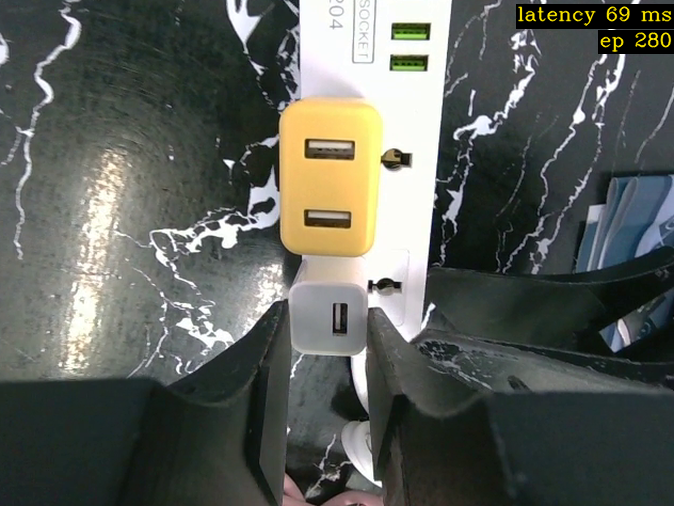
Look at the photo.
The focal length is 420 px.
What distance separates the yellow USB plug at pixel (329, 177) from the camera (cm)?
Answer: 12.3 centimeters
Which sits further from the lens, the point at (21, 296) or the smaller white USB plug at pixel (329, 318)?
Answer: the point at (21, 296)
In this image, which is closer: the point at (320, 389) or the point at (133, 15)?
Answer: the point at (133, 15)
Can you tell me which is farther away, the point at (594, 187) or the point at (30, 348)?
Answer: the point at (594, 187)
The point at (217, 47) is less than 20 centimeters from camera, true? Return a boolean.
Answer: true
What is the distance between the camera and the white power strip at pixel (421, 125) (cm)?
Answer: 14.3 centimeters
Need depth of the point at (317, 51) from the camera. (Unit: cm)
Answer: 13.7 centimeters
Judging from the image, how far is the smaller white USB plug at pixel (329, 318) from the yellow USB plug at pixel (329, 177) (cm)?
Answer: 4.8 centimeters
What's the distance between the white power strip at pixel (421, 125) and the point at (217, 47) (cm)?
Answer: 8.2 centimeters
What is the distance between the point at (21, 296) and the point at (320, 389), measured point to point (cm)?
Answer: 14.1 centimeters
